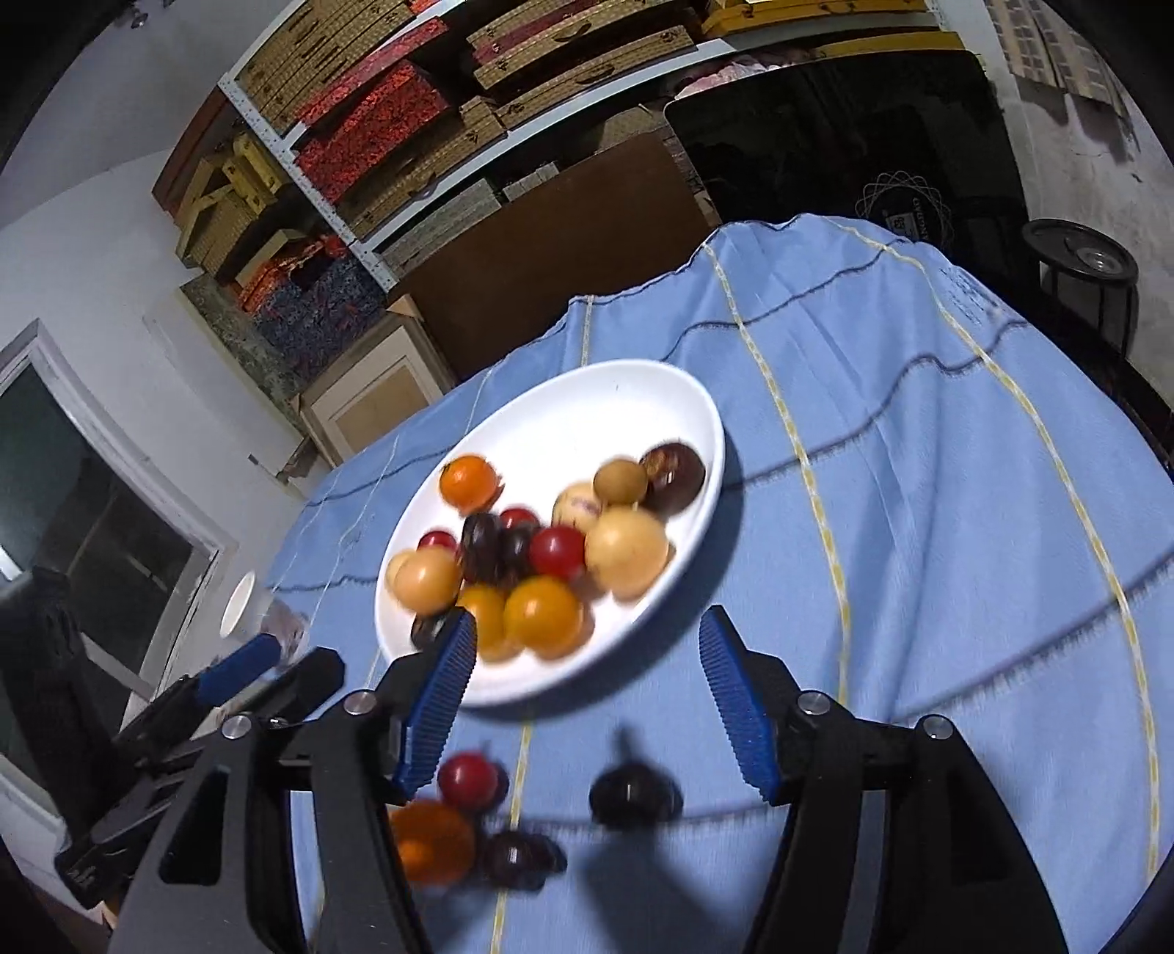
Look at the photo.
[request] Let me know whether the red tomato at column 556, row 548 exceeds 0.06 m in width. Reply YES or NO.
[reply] NO
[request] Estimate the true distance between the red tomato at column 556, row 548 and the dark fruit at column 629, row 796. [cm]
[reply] Around 11.5 cm, point to point.
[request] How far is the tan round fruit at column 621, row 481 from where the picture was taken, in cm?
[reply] It's about 21.3 cm away.
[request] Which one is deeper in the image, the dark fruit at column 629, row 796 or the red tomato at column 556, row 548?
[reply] My answer is the red tomato.
